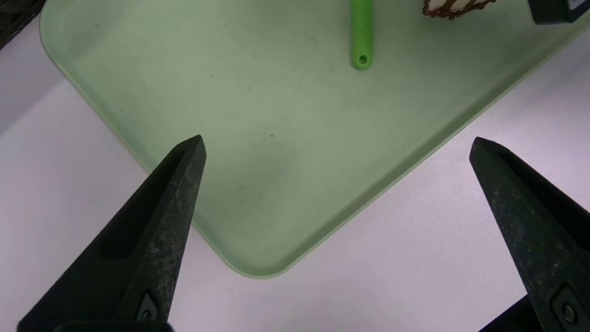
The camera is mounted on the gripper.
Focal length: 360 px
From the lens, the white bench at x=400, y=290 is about 281mm away.
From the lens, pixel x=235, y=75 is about 274mm away.
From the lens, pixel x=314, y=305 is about 287mm away.
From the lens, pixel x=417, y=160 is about 270mm away.
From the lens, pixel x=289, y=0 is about 267mm away.
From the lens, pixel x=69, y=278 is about 71mm away.
